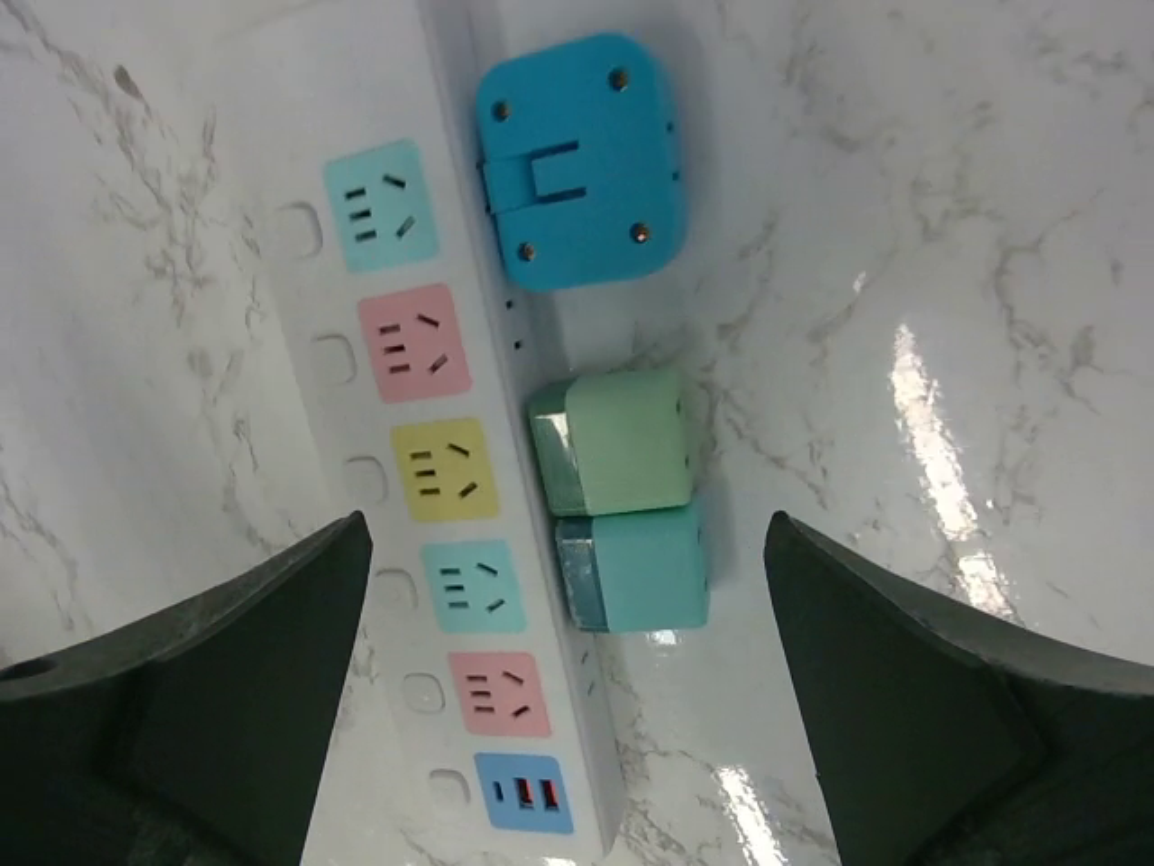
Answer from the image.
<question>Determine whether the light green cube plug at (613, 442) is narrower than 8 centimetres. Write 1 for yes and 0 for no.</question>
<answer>1</answer>
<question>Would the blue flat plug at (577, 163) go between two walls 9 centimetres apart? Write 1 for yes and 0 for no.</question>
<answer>1</answer>
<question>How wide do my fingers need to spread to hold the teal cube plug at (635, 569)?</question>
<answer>4.7 centimetres.</answer>
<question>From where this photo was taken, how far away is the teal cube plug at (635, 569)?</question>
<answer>22.3 centimetres.</answer>
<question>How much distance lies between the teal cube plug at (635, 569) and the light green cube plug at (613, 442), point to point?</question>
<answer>4.2 centimetres.</answer>
